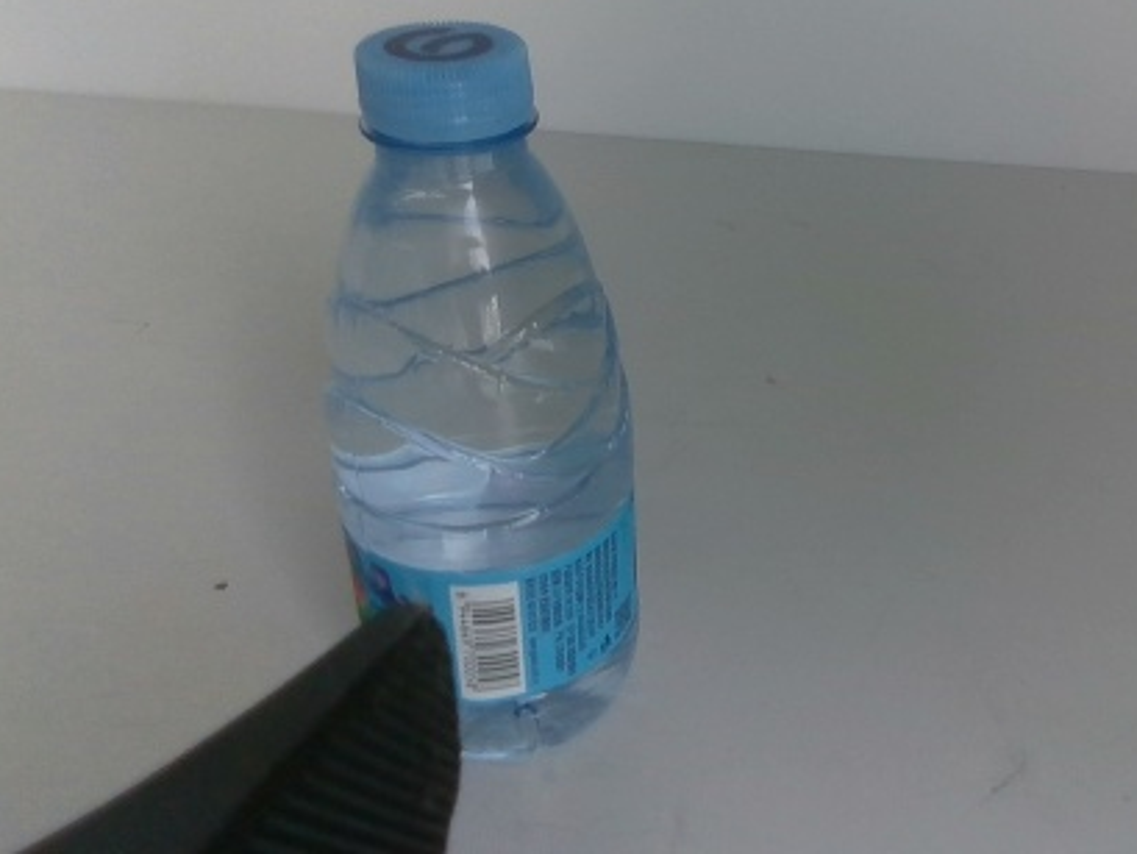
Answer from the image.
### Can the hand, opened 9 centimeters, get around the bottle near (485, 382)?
Yes

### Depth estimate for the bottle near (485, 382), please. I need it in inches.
9.6 inches

